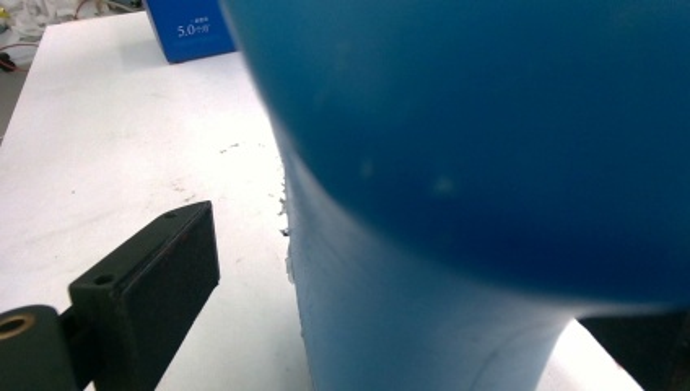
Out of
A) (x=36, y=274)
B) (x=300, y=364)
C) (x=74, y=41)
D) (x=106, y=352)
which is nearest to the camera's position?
(x=106, y=352)

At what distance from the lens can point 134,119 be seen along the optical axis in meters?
0.300

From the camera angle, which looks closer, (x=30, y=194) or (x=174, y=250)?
(x=174, y=250)

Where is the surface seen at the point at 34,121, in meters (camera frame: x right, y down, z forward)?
(-0.264, -0.064, 0.300)

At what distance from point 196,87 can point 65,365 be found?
33.7 cm

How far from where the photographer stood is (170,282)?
0.072 meters

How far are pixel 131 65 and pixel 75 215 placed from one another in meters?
0.233

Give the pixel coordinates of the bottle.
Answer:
(454, 163)

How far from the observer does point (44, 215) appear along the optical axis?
0.218 meters

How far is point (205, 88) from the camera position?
0.338 meters

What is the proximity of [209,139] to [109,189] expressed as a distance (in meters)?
0.077

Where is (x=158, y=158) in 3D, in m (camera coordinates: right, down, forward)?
(-0.136, -0.028, 0.259)

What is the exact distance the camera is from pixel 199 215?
8.6 centimetres

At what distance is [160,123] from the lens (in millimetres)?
295

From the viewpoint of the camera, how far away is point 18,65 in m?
1.976

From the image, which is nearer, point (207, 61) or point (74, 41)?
point (207, 61)

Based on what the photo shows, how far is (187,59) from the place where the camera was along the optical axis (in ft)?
1.262

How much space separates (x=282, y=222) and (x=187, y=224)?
0.131 metres
